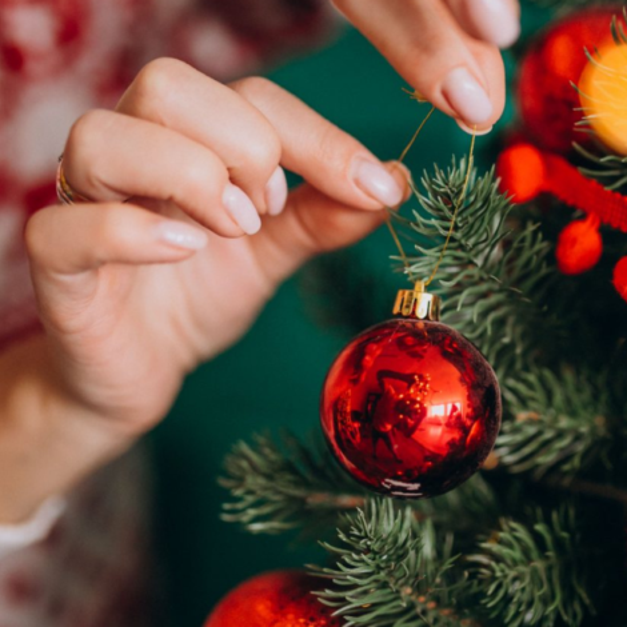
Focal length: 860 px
1. Quick one: is the gold hanging string at (411, 186) under 0.3in wide? Reply YES or NO.
NO
2. How wide is the fir tree sprig at (484, 267), so I know how far to open the claw (inches)? Tell me briefly.
It's about 1.3in across.
3. Kindly provide the distance between the fir tree sprig at (484, 267) and the gold hanging string at (411, 186). In inches, please. Tell me briefly.
Just about 1.2in.
4. Guess the length of the gold hanging string at (411, 186). In inches, please. Tell me briefly.
My estimate is 1.8in.
